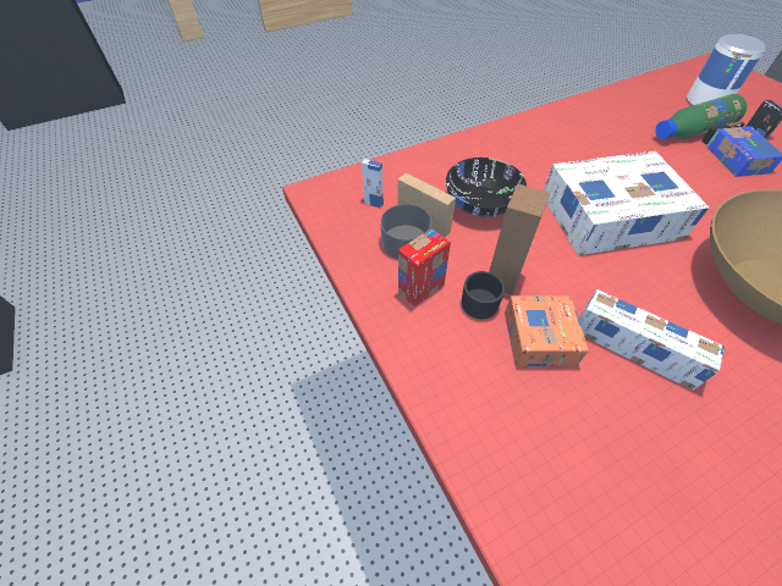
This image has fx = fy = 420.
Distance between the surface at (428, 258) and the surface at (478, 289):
0.103 meters
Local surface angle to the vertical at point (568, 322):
90 deg
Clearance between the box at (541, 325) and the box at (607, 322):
0.006 meters
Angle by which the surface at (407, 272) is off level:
90 deg
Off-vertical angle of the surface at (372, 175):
0 deg
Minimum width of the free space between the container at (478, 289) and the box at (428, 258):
0.028 meters
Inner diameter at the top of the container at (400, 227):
0.068 meters
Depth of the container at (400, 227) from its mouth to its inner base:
0.039 meters
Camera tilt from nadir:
37 deg
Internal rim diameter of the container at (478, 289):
0.043 meters
